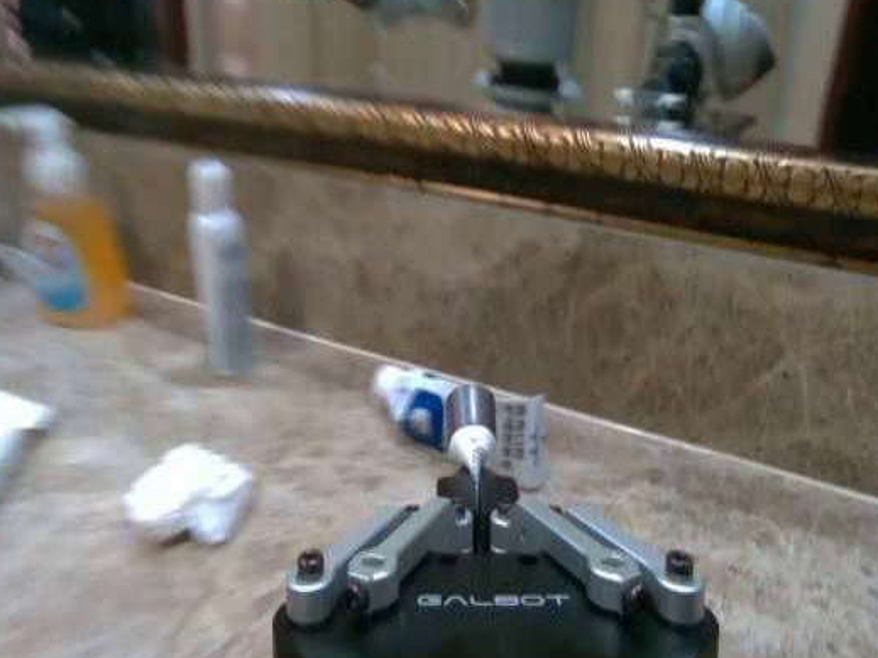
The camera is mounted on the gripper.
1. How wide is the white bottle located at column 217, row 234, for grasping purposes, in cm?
~4.2 cm
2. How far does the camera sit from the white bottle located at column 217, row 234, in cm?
~44.9 cm
